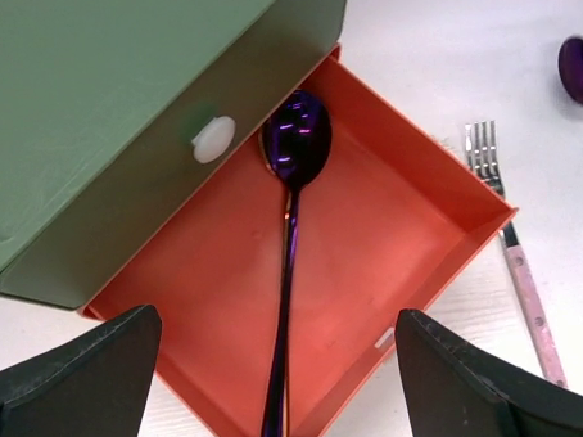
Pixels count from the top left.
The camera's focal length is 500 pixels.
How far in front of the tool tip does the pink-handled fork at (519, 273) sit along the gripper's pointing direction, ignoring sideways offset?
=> 14.7cm.
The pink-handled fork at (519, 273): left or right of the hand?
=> Right.
